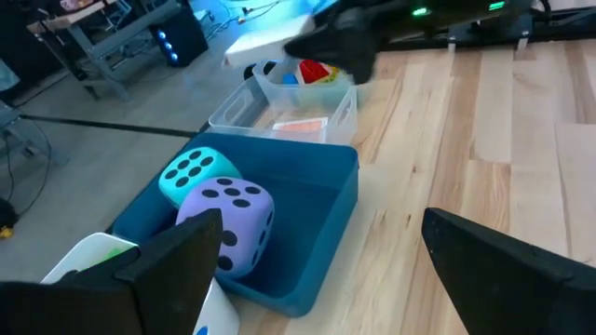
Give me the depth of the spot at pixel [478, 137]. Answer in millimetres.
388 millimetres
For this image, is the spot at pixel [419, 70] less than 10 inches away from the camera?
no
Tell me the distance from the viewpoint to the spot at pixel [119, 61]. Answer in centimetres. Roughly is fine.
359 centimetres
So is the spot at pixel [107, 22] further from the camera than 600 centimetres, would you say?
no
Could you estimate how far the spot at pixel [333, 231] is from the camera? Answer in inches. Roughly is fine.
12 inches
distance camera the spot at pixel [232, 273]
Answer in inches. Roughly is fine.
11 inches
